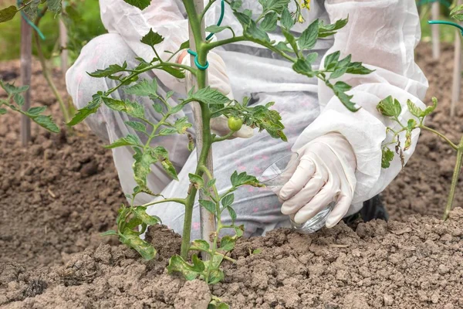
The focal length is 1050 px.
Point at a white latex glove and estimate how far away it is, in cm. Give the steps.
Position in the image: (321, 180)
Edge pixels: (298, 222), (343, 137)
Span in pixels = √((343 - 298)² + (222 - 137)²) = 96 px
Real span ≈ 15.0 cm
Distance from the camera = focal length · real span / span in pixels = 1050 · 15.0 / 96 = 164.1 cm
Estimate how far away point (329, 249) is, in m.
1.567
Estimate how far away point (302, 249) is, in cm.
157.2
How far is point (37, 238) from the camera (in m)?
1.951
